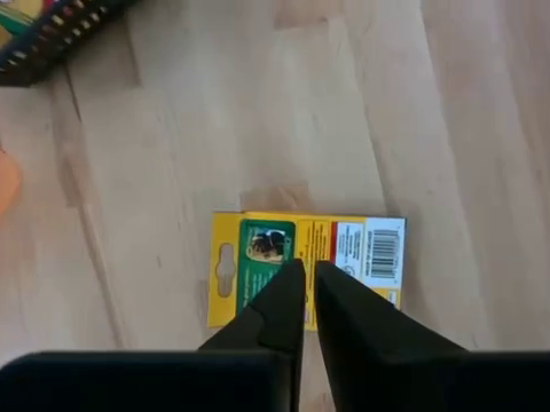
d(the spot at (426, 213), the box located at (248, 258)): 11.7 cm
depth reading for the box located at (248, 258): 22.5 cm
distance camera to the spot at (296, 26): 23.0 cm
the spot at (502, 42) depth value: 23.0 cm
the spot at (219, 222) distance from viewpoint: 22.8 cm
